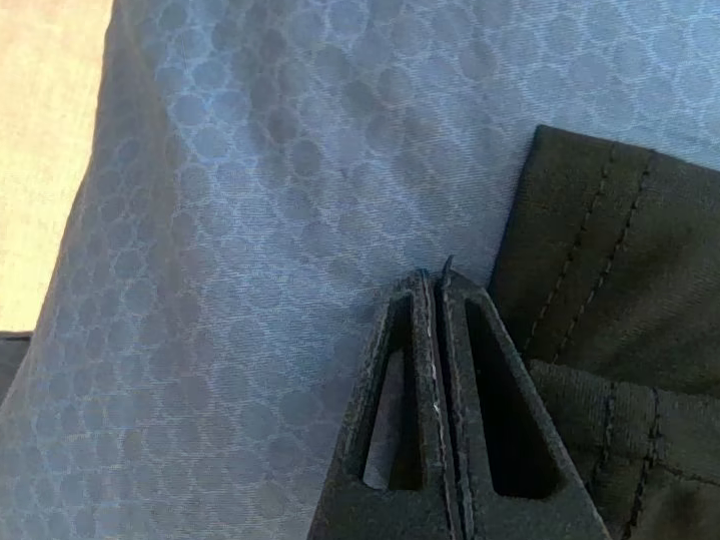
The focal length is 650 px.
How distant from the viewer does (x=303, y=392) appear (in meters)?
0.121

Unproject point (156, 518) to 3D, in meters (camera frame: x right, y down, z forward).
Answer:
(-0.041, 0.050, 0.130)

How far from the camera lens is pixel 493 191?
12.1cm

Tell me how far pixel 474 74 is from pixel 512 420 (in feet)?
0.207

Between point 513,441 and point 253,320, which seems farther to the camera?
point 253,320

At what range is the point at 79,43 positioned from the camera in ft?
2.166

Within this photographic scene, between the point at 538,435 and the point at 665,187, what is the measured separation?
5.4 cm

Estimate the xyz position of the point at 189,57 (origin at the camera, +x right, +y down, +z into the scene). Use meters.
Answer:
(-0.033, -0.041, 0.131)

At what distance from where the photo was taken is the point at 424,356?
0.316 ft

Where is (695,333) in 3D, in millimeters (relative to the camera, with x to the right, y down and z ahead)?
(60, 11, 115)

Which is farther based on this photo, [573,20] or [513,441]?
[573,20]

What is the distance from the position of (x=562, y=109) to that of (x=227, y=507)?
0.321 feet

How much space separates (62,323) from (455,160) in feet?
0.312

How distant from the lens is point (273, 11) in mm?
125

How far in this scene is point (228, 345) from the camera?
0.402ft

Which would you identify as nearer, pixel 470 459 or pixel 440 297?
pixel 470 459

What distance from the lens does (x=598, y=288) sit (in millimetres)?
115

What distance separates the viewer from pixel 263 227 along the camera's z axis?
0.124m

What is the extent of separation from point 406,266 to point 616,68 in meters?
0.053

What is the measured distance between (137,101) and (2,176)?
592mm

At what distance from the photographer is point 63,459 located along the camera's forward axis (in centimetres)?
14.2
